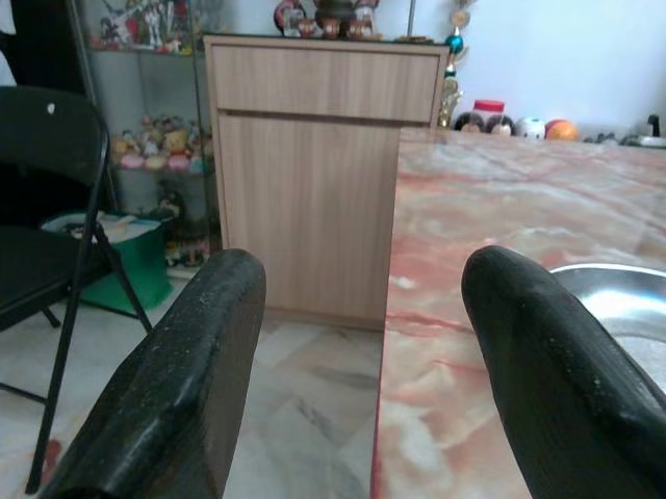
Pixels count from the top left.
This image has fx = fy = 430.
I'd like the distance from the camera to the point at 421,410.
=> 8.8 inches
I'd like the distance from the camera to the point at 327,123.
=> 41.2 inches
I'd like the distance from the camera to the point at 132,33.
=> 52.0 inches
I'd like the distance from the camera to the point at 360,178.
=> 43.3 inches
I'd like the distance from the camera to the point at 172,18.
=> 51.4 inches
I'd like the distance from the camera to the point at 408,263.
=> 14.4 inches
